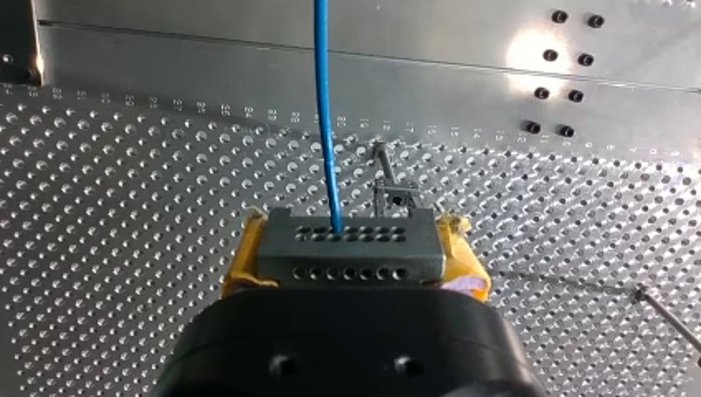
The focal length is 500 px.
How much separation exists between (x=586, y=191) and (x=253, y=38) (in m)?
0.335

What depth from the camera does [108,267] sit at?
50.5cm

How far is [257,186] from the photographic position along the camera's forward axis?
474 mm

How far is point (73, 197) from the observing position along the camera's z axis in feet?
1.573

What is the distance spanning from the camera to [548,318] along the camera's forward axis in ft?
1.729

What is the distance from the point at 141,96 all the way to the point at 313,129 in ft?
0.505

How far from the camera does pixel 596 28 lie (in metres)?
0.420

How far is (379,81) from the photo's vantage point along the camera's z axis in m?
0.438

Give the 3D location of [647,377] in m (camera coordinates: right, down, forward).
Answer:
(0.327, 0.184, 0.554)

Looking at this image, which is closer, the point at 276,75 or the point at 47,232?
the point at 276,75

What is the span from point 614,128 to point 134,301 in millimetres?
498

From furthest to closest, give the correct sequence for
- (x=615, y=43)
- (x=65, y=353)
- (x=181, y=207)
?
1. (x=65, y=353)
2. (x=181, y=207)
3. (x=615, y=43)

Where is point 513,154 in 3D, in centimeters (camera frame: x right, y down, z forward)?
(14.9, -5.3, 46.2)

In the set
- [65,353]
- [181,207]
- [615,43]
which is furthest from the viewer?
[65,353]

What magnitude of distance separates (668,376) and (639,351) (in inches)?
2.07

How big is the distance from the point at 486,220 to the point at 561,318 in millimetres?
142

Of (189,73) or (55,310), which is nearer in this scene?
(189,73)

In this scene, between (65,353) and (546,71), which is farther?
(65,353)

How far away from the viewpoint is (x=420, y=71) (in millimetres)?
435

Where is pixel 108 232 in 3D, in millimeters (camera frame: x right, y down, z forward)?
(-240, 20, 491)

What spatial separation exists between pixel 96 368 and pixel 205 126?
30.7cm

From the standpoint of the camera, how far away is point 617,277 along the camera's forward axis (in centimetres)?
50.8

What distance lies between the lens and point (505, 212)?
1.586 feet
